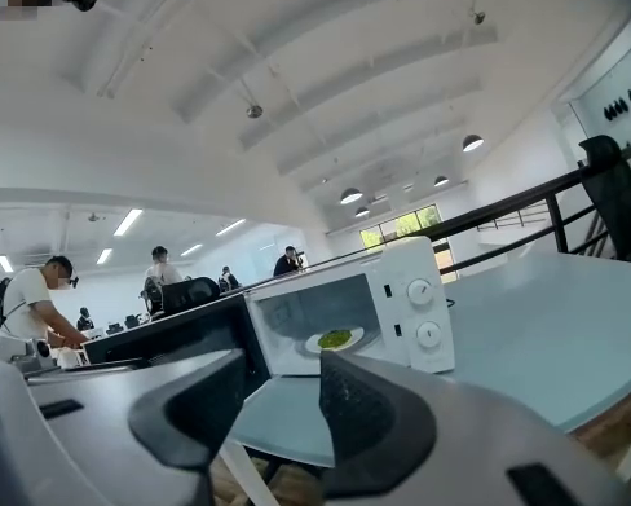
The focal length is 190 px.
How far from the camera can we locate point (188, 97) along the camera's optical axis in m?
1.866

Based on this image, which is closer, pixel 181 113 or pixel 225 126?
pixel 181 113

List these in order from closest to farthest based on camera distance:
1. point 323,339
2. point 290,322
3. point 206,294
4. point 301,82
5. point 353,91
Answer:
point 323,339 < point 290,322 < point 206,294 < point 301,82 < point 353,91

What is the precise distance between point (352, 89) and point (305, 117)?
977mm

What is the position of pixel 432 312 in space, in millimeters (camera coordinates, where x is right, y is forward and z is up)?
(199, 308, -98)

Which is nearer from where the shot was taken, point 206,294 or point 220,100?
point 206,294

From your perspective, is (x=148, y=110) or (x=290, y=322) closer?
(x=290, y=322)

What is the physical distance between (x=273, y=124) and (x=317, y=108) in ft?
2.829

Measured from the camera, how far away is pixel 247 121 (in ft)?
9.157

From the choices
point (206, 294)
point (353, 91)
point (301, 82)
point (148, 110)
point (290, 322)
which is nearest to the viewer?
point (290, 322)

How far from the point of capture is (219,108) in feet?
7.459

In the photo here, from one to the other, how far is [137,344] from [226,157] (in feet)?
11.617

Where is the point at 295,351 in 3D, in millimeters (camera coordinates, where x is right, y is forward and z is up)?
(-49, 507, -273)

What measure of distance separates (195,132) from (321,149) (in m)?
2.764

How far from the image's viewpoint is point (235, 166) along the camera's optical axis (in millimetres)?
3176

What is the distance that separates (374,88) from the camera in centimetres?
297.2

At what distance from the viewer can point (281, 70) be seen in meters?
2.124

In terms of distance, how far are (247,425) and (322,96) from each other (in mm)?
3916

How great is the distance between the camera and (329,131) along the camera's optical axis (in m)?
3.808

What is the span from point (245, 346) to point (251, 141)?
380.1 centimetres

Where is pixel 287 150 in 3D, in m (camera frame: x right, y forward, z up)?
(-0.561, 4.019, 2.281)

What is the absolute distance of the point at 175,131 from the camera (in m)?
2.019

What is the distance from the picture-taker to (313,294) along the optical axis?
2.321 ft
